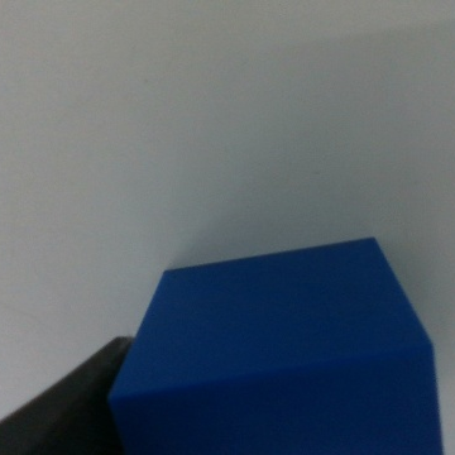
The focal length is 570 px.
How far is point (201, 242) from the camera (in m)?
0.149
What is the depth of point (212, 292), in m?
0.129
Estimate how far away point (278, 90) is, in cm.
13.8
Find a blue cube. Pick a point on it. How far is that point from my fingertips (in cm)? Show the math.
Where the fingertips would meet: at (321, 378), depth ≈ 11.9 cm
Blue cube: at (279, 364), depth ≈ 9.5 cm
Forward = object depth - fingertip depth = 9.5 - 11.9 = -2.4 cm
Right of the fingertips ≈ -0.8 cm
Down from the fingertips ≈ -0.9 cm
Total distance = sqrt(forward^2 + right^2 + down^2) = sqrt((-2.4)^2 + (-0.8)^2 + (-0.9)^2) = 2.7 cm
